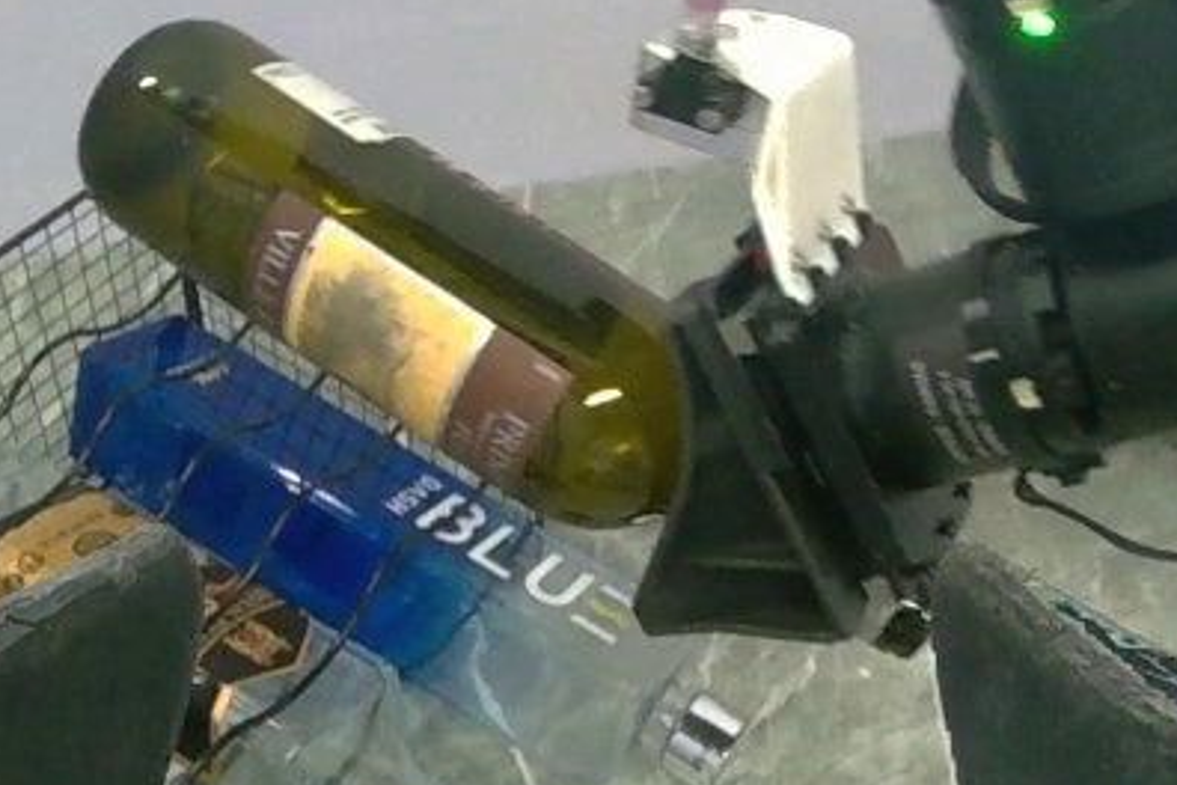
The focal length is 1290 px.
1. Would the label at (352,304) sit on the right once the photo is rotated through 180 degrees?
Yes.
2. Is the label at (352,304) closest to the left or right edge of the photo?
Left.
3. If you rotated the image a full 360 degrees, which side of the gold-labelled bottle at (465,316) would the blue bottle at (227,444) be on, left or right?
Left.
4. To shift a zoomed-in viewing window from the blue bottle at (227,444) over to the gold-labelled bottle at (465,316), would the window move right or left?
Right.
